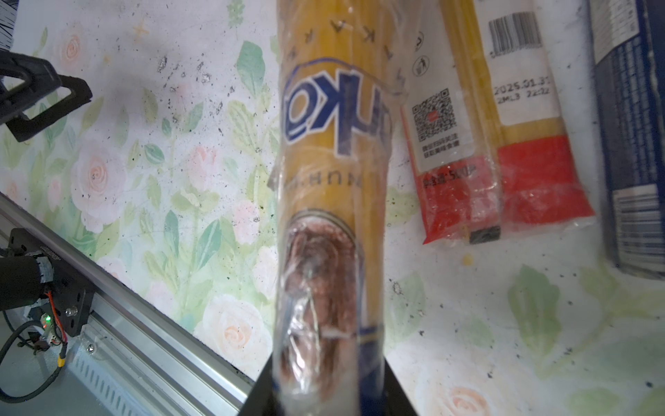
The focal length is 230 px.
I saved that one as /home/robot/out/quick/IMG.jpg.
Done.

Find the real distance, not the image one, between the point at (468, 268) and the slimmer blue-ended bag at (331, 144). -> Approximately 150 mm
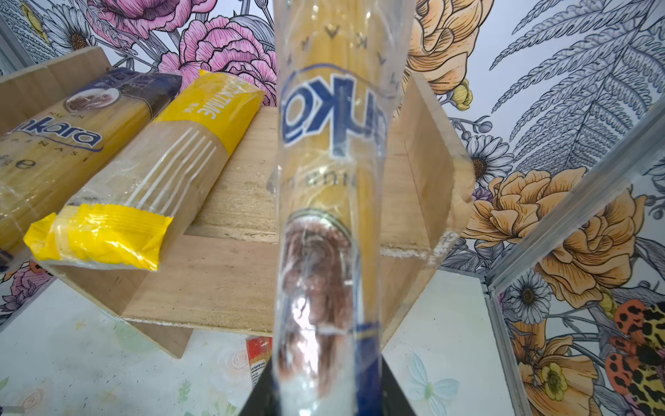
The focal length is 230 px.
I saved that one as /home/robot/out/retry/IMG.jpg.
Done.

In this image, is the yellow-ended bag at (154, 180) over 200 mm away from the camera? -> No
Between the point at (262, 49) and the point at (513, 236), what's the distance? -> Approximately 677 mm
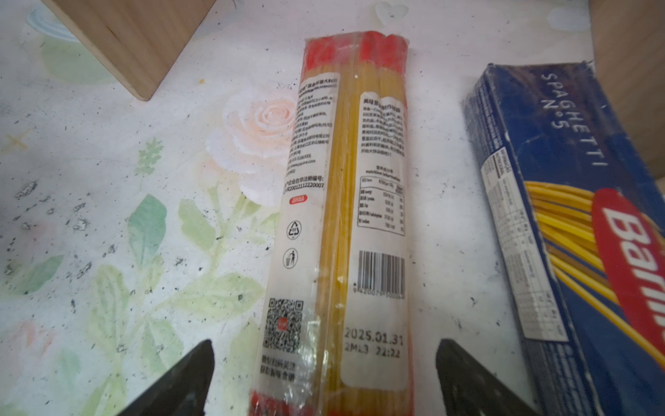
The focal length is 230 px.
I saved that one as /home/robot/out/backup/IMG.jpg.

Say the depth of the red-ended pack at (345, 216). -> Approximately 130 mm
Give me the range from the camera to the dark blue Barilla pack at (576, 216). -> Approximately 112 mm
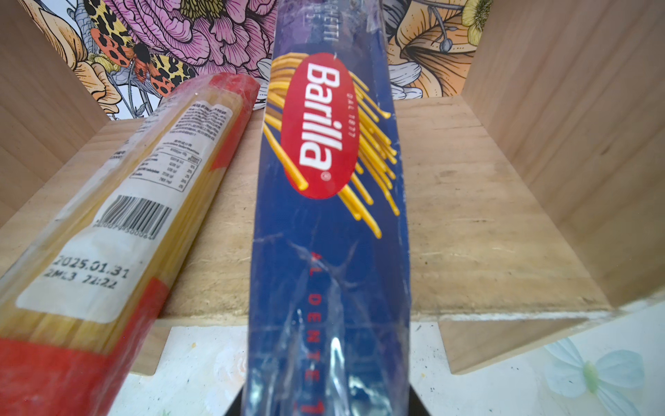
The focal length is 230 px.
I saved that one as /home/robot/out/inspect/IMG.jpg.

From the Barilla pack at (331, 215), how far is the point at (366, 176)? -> Approximately 19 mm
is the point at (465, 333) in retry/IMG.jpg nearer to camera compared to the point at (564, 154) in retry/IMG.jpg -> No
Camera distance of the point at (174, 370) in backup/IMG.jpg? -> Approximately 76 mm
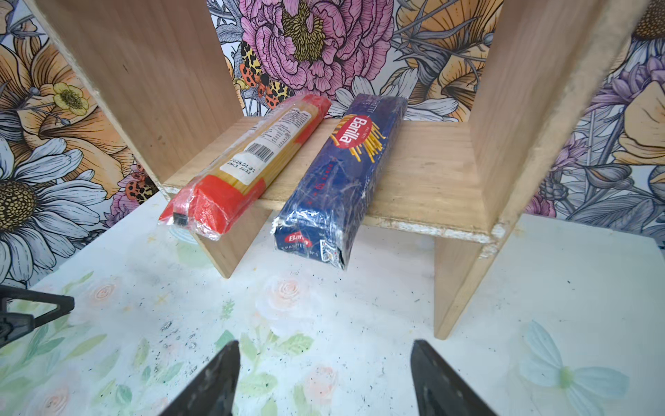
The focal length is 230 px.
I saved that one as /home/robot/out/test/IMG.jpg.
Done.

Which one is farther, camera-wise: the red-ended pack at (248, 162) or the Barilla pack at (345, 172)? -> The red-ended pack
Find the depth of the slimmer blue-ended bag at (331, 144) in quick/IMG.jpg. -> Approximately 60 mm
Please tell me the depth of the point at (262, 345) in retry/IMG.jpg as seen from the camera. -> Approximately 494 mm
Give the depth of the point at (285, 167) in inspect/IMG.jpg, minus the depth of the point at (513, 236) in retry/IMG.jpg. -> -491 mm
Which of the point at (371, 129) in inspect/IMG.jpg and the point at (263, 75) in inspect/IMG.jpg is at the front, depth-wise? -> The point at (371, 129) in inspect/IMG.jpg
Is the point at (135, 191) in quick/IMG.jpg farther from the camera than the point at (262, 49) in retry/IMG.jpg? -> No
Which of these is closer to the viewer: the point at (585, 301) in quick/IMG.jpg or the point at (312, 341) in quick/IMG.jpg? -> The point at (312, 341) in quick/IMG.jpg
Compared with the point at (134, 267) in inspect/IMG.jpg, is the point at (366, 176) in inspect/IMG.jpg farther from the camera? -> No
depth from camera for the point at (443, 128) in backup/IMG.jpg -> Approximately 181 mm
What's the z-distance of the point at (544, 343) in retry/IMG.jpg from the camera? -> Approximately 501 mm
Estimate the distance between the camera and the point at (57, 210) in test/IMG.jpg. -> Approximately 561 mm
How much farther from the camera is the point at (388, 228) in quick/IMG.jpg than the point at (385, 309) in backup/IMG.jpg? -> 66 mm
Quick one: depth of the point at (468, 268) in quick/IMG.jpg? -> Approximately 162 mm
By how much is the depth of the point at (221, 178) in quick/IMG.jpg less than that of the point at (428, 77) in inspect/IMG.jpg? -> 112 mm
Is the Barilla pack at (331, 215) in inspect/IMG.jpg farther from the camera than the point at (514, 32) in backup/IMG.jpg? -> No
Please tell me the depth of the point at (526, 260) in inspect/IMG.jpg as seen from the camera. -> Approximately 125 mm
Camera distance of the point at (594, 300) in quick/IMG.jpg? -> Approximately 140 mm
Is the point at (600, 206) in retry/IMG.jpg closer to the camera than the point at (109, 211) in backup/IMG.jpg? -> No
